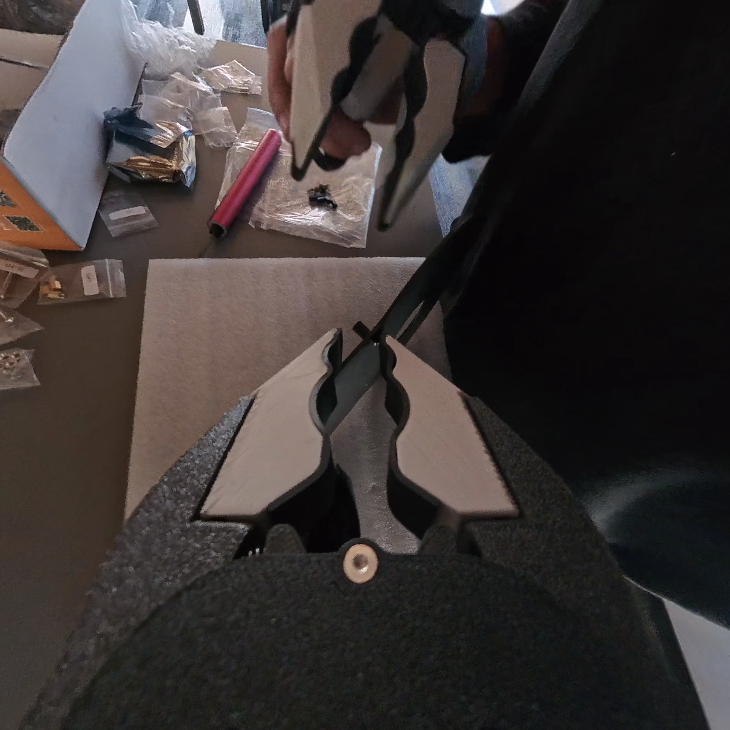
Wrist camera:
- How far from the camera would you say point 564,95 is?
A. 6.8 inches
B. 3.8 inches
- A. 6.8 inches
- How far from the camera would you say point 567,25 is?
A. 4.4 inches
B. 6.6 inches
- B. 6.6 inches
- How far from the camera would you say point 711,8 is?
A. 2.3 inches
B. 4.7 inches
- B. 4.7 inches
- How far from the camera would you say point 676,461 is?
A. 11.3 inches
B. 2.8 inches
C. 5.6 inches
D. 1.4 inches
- C. 5.6 inches
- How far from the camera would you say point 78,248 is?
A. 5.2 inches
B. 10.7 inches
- B. 10.7 inches
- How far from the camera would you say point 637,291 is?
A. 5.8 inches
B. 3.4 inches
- A. 5.8 inches
